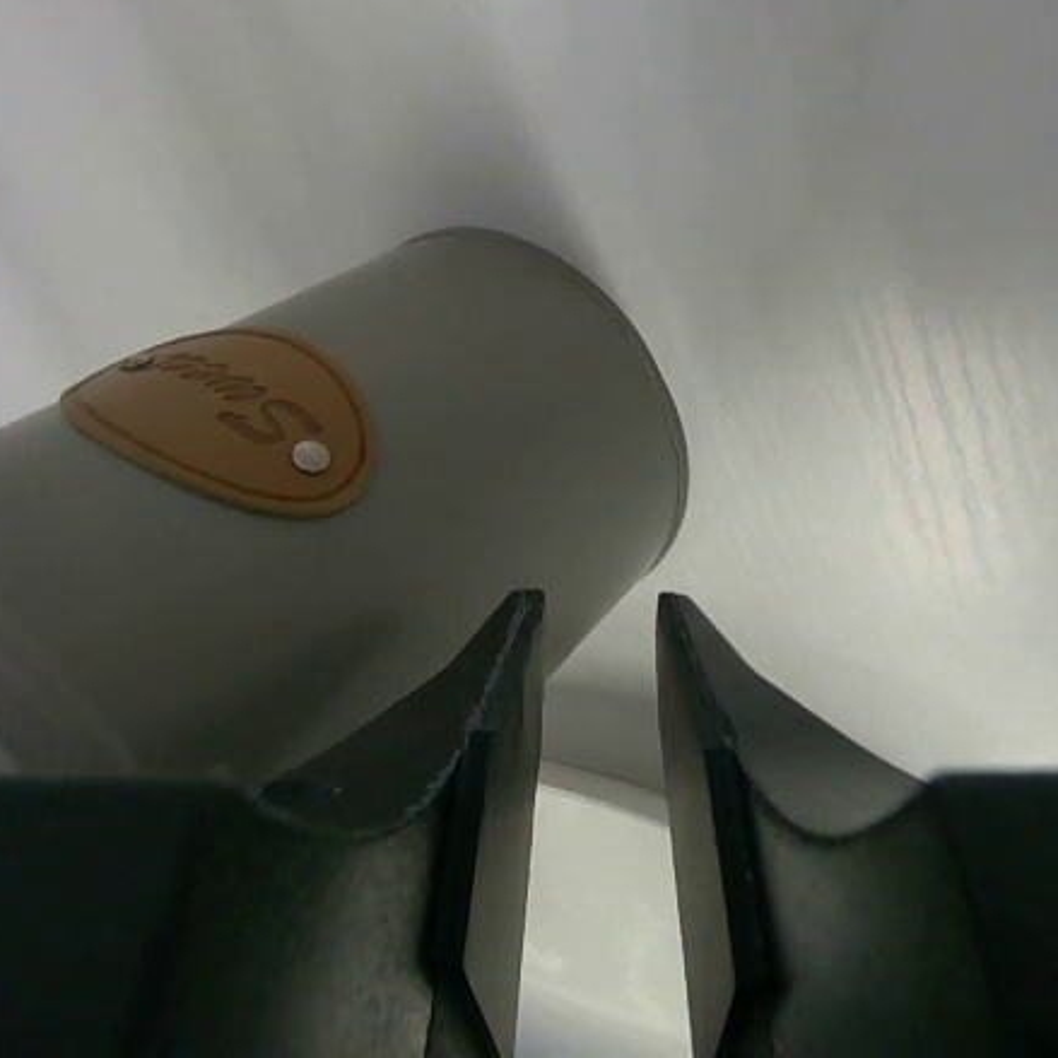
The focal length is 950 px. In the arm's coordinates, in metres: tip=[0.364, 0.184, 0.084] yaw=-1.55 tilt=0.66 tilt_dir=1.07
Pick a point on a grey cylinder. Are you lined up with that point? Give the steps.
Grey cylinder: pixel (51, 610)
Where the gripper would land if lowered vertically: (787, 432)
Error right in the image: about -0.046 m
Error up in the image: about 0.020 m (measured parallel to the ground, though from here the point appears below the landing spot)
Image right, in the arm's axes = (cos(yaw), sin(yaw)) = (cos(-1.55), sin(-1.55)) = (0.021, -1.000)
Image up, in the arm's axes = (-sin(yaw), cos(yaw)) = (1.000, 0.021)
Move = error right * image right + error up * image up = -0.046 * (0.021, -1.000) + 0.020 * (1.000, 0.021) = (0.019, 0.046) m
New position = tip + move = (0.364, 0.184) + (0.019, 0.046) = (0.383, 0.230) m
Distance to move = sqrt(0.019^2 + 0.046^2) = 0.050 m
Lined up (within 0.02 m)? 0.050 >= 0.02, so no
